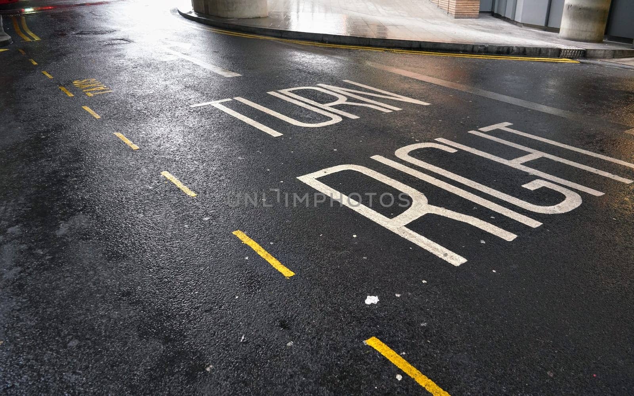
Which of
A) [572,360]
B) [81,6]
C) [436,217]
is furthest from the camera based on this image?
[81,6]

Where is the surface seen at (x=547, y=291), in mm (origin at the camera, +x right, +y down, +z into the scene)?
(1708, 693, 3670)

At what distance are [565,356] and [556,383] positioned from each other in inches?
10.4

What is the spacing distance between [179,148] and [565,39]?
12.3m

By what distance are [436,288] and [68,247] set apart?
3057 mm

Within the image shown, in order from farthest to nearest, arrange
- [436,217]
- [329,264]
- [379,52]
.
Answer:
1. [379,52]
2. [436,217]
3. [329,264]

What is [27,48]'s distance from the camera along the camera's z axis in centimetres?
1278

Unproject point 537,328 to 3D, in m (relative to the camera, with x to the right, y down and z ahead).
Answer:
(1.47, 0.87, 3.30)

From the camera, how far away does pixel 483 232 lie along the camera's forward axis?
446 cm

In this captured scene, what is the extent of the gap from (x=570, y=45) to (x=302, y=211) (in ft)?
38.0

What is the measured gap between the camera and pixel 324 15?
18.4m

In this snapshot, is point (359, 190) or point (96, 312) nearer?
point (96, 312)

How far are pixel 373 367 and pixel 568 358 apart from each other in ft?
3.98

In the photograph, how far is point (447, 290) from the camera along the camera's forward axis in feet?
12.1

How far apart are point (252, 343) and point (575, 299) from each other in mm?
2328

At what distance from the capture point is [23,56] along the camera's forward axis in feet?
39.0

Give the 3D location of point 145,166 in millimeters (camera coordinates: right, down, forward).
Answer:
(-2019, -373, 5816)

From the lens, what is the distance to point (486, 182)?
5.47 meters

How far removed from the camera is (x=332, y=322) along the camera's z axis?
11.0ft

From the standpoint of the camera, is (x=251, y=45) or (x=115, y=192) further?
(x=251, y=45)

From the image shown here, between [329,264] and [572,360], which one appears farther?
[329,264]

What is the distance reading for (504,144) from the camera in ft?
21.6

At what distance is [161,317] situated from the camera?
3.39 metres
